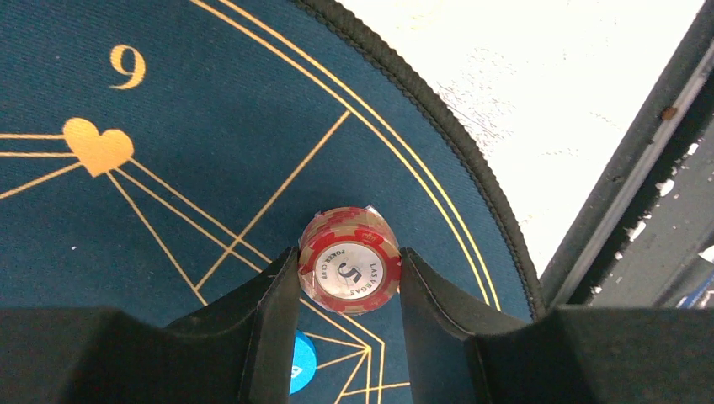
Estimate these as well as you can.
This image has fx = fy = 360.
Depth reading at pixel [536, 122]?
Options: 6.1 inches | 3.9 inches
6.1 inches

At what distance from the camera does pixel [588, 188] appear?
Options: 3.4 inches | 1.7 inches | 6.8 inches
6.8 inches

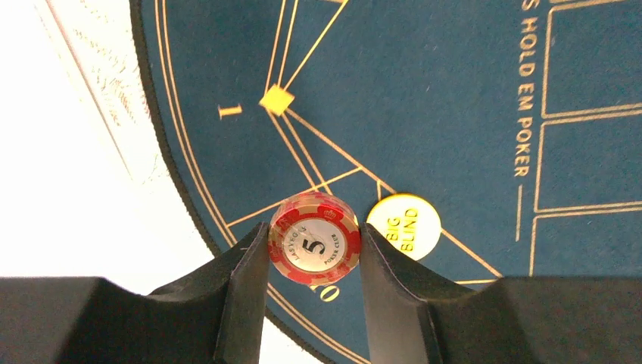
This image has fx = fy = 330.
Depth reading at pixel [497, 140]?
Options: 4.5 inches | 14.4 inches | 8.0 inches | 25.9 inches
8.0 inches

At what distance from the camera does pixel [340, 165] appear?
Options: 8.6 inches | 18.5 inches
8.6 inches

